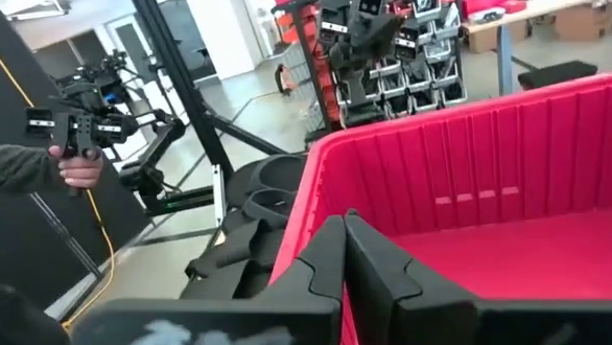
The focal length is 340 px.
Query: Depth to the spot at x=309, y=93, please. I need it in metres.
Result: Roughly 2.801m
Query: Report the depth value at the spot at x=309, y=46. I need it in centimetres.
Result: Roughly 243.1cm
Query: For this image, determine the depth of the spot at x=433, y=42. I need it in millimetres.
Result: Roughly 1981mm
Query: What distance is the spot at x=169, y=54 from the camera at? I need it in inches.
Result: Roughly 27.8in
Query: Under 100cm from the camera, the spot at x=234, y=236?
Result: Yes
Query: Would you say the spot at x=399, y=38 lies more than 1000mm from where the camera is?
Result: No
